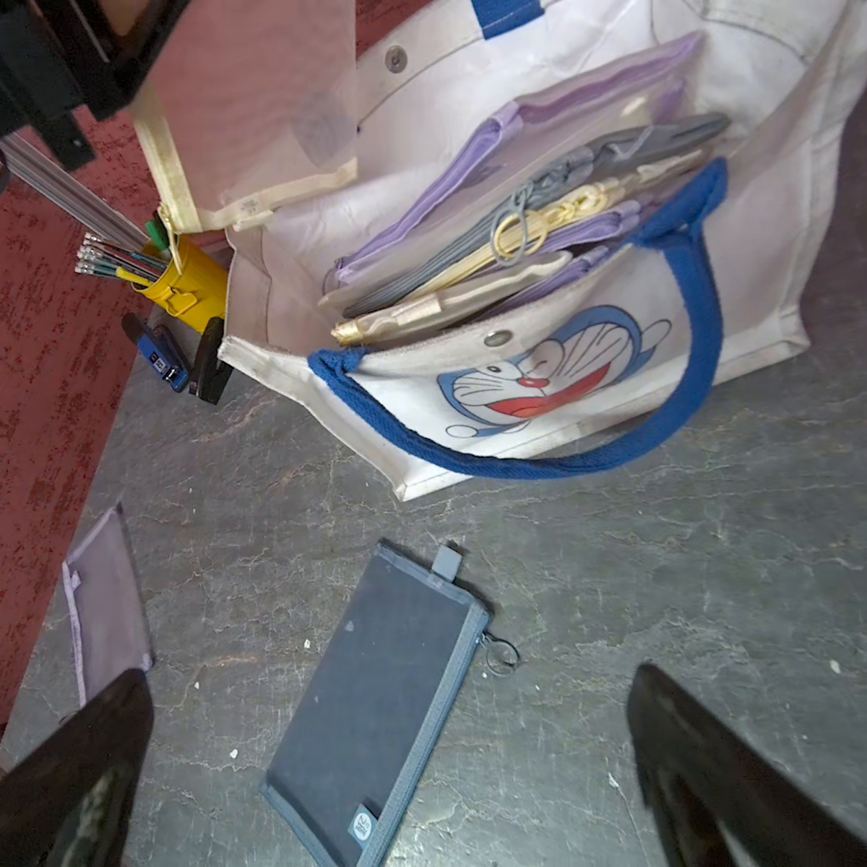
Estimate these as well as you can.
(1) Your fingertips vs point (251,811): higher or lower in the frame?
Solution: Higher.
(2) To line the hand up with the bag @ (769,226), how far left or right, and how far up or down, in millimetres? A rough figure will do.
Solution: Right by 193mm and up by 62mm.
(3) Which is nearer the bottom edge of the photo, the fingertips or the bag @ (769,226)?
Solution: The fingertips.
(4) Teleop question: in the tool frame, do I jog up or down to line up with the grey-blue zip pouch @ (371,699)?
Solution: Down.
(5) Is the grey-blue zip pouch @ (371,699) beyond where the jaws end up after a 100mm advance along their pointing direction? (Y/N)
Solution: Y.
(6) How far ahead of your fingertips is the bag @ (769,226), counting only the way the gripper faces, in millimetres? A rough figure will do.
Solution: Roughly 197mm.
